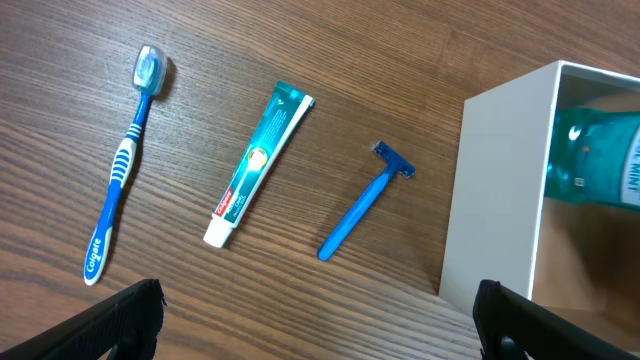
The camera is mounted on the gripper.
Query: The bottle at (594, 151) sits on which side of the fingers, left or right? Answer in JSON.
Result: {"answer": "right"}
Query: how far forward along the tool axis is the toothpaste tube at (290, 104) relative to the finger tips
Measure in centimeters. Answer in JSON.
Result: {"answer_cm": 19.6}
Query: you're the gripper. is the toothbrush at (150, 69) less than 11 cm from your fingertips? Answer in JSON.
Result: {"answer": false}
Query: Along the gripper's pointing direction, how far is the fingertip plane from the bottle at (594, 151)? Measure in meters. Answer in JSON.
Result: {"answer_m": 0.133}
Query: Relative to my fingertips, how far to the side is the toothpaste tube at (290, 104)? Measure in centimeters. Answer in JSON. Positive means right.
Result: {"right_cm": -2.4}
